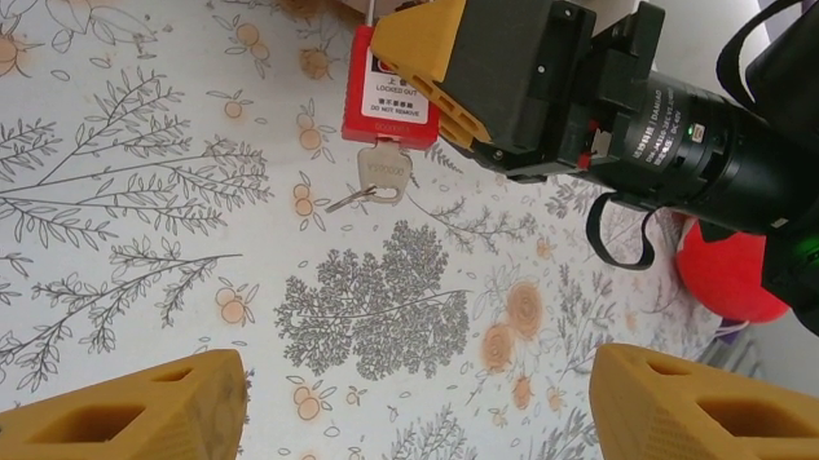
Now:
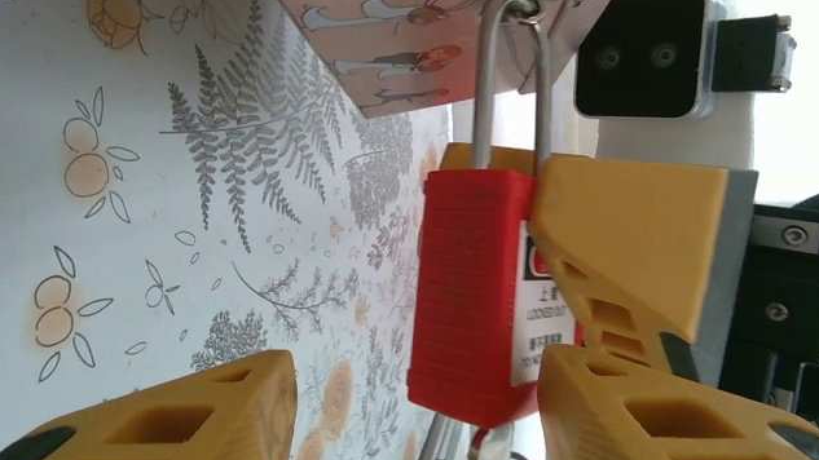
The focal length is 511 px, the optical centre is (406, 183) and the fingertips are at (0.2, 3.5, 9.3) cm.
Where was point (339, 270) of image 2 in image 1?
[511, 211]
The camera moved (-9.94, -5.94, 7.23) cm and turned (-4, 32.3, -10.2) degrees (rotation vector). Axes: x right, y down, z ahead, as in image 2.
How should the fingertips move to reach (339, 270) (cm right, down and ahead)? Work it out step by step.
Match in image 1: (511, 211)
Lens distortion: small
Without the rotation = (511, 211) rotated by (4, -32.3, 10.2) degrees = (211, 167)
Shift in x = 211 − 339 = -128 px
Pixels from centre = 211 − 406 = -195 px
Depth = (focal length × move right − pixels from centre × move ahead) ÷ shift = (511 × (-9.94) − (-195) × 7.23) ÷ (-128) = (-5079.34 − (-1409.85)) ÷ (-128) = -3669.49 ÷ (-128) = 28.7 cm
Right of the camera = (x − centre x) × depth ÷ focal length = (339 − 406) × 28.7 ÷ 511 = -3.8 cm
Down from the camera = (y − centre y) × depth ÷ focal length = (270 − 183) × 28.7 ÷ 511 = 4.9 cm
Offset = (right, down, depth) − fingertips = (-3.8, 4.9, 28.7) − (0.2, 3.5, 9.3) = (-4.0, 1.4, 19.4) cm
Between the fingers? no
